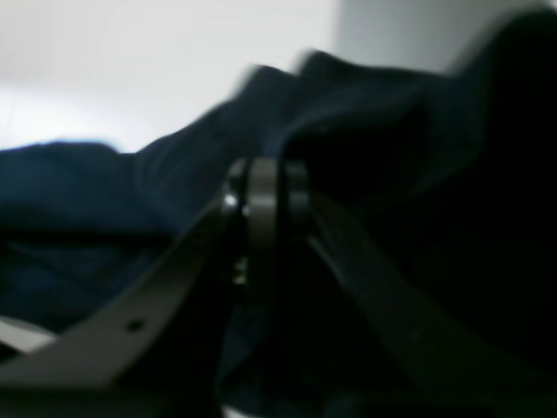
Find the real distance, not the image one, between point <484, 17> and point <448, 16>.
roughly 0.018 metres
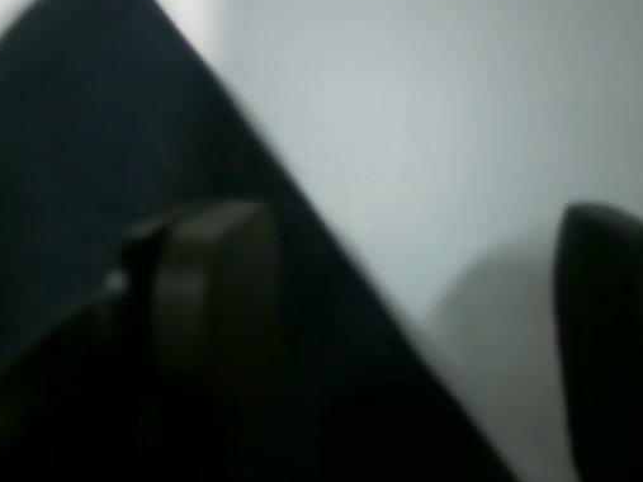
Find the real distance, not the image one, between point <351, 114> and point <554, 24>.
roughly 0.053 metres
